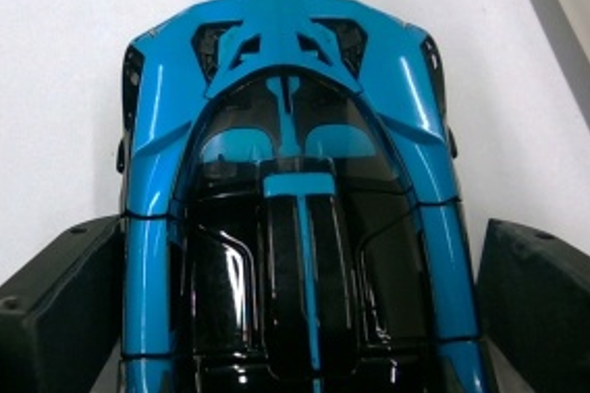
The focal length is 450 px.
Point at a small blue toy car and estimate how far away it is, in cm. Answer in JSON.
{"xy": [302, 350], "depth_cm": 6.6}
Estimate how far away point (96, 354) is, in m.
0.073
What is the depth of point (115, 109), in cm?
11.9
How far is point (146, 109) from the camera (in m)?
0.078
